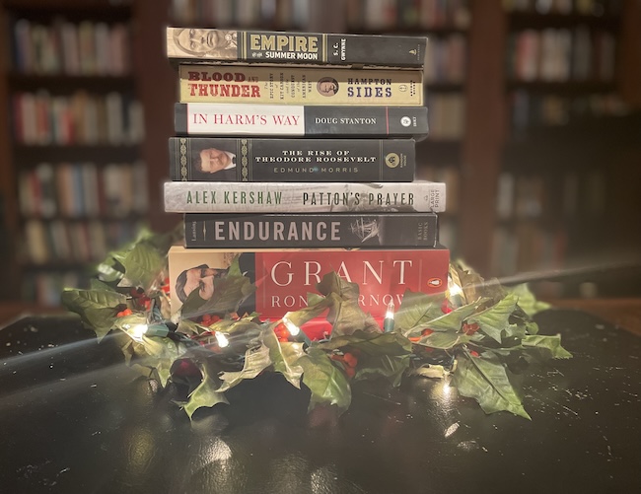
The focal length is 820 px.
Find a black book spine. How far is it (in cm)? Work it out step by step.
Pixel: (293, 47)
Edge pixels: (167, 43), (423, 51)
Size in pixels = √((423 − 167)² + (51 − 43)²) = 256 px
Real size ≈ 21.5 cm
Distance from the camera = focal length × real size ÷ size in pixels = 820 × 21.5 ÷ 256 = 68.9 cm
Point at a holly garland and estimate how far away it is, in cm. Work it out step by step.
Pixel: (330, 365)
Edge pixels: (66, 306), (567, 353)
Size in pixels = √((567 − 66)² + (353 − 306)²) = 503 px
Real size ≈ 39.2 cm
Distance from the camera = focal length × real size ÷ size in pixels = 820 × 39.2 ÷ 503 = 63.9 cm
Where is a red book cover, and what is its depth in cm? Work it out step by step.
Pixel: (305, 273)
Edge pixels: (171, 277), (447, 275)
Size in pixels = √((447 − 171)² + (277 − 275)²) = 276 px
Real size ≈ 23.2 cm
Distance from the camera = focal length × real size ÷ size in pixels = 820 × 23.2 ÷ 276 = 68.9 cm
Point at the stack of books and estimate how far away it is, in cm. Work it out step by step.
Pixel: (301, 167)
Edge pixels: (218, 31), (384, 315)
Size in pixels = √((384 − 218)² + (315 − 31)²) = 329 px
Real size ≈ 27.9 cm
Distance from the camera = focal length × real size ÷ size in pixels = 820 × 27.9 ÷ 329 = 69.5 cm
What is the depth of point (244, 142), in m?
0.69
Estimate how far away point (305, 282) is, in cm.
68.6
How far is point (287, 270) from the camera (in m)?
0.68
